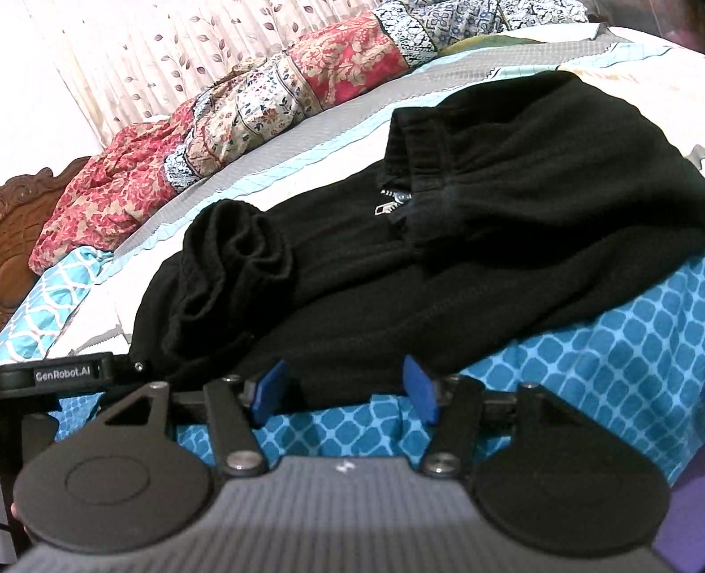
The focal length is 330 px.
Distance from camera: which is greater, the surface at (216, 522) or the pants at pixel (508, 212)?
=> The pants at pixel (508, 212) lies farther out.
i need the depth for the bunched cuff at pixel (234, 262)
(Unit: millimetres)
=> Close to 168 mm.
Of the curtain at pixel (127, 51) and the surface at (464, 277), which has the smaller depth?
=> That would be the surface at (464, 277).
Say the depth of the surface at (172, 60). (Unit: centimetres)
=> Its depth is about 100.3 cm.
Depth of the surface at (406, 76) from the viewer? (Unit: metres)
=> Looks like 0.579 m.
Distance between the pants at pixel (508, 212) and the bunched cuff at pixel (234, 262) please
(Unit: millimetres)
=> Around 136 mm, point to point.
